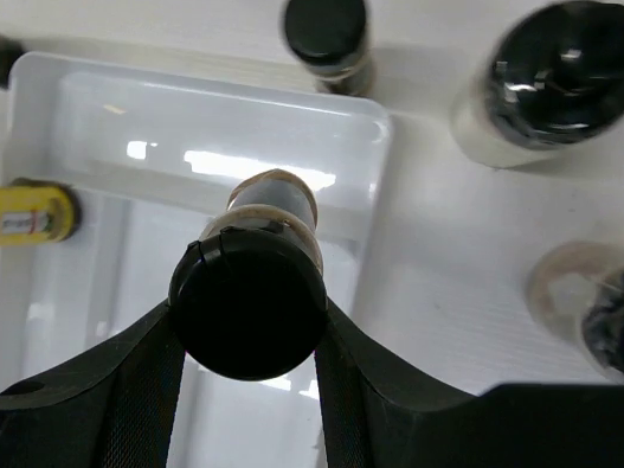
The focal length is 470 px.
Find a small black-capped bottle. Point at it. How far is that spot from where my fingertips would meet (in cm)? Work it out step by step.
Where the fingertips would meet: at (250, 301), depth ≈ 14.9 cm
Small black-capped bottle: at (325, 11), depth ≈ 21.1 cm
Forward = object depth - fingertip depth = 21.1 - 14.9 = 6.2 cm
Right of the fingertips ≈ 3.2 cm
Down from the fingertips ≈ -12.4 cm
Straight-line distance = √(forward² + right² + down²) = √(6.2² + 3.2² + (-12.4)²) = 14.2 cm
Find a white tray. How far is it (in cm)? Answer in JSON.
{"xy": [154, 147], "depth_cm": 34.9}
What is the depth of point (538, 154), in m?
0.219
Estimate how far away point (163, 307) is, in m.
0.126
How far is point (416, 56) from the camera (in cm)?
29.9
